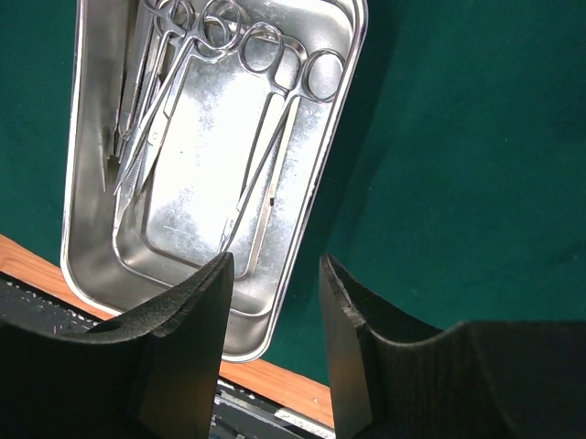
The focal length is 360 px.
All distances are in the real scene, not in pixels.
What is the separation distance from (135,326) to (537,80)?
0.747 feet

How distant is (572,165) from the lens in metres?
0.20

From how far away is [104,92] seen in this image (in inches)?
9.21

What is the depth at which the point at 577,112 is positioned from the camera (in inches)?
7.58

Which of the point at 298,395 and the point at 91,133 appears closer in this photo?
the point at 91,133

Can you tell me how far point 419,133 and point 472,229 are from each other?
0.225 ft

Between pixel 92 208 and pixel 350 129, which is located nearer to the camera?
pixel 350 129

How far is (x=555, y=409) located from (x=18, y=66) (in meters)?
0.34

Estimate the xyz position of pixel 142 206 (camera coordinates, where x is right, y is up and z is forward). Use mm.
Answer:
(-113, 8, 270)

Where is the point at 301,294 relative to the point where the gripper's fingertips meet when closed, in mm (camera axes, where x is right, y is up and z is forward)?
(15, -38, 112)

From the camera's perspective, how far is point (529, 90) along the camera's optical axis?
195 mm

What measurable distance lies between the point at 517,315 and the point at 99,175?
0.30m

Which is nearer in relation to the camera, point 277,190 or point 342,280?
point 342,280

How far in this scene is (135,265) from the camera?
287mm

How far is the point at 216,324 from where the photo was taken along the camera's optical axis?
11.7 cm

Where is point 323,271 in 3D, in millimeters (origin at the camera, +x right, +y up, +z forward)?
(12, -19, 128)

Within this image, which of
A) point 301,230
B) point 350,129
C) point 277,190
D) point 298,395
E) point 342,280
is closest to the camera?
point 342,280

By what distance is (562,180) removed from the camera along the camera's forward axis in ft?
0.67

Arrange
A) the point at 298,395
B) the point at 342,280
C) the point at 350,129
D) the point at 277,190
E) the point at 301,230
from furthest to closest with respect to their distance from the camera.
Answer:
the point at 298,395
the point at 277,190
the point at 350,129
the point at 301,230
the point at 342,280

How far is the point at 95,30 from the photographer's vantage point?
8.19 inches

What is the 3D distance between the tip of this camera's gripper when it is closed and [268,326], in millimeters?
90

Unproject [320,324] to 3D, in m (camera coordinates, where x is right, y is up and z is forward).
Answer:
(0.023, -0.080, 0.265)

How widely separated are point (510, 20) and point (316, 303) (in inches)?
8.20

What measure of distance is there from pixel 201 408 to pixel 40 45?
27.9 cm

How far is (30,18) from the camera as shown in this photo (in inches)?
9.75

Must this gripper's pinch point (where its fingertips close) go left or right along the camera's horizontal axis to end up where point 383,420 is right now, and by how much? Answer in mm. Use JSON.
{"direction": "right", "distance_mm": 23}

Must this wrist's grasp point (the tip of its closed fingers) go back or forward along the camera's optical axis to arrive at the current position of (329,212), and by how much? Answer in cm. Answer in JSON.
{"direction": "forward", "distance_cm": 9.0}
